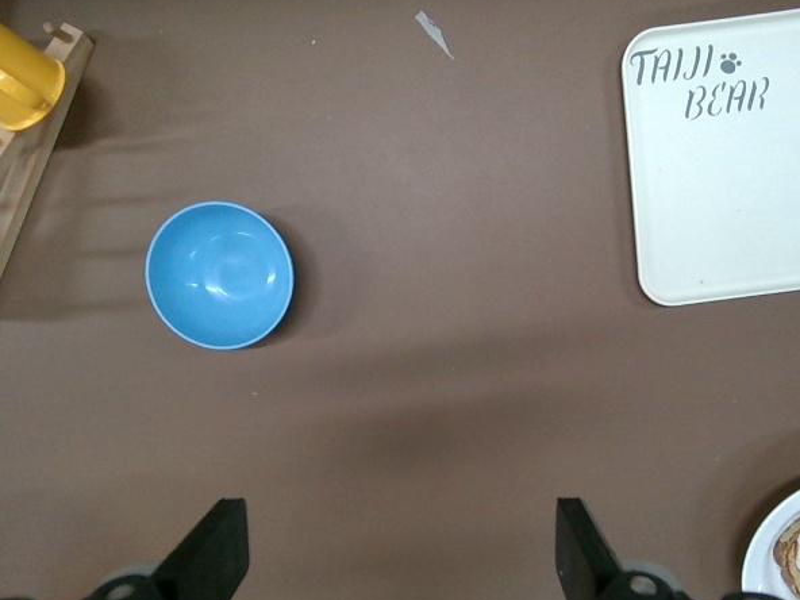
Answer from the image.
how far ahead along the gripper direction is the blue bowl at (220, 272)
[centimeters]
Approx. 36 cm
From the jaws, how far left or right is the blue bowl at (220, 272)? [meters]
Left: 0.20 m
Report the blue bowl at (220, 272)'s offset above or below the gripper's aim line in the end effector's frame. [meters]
Up: 0.07 m
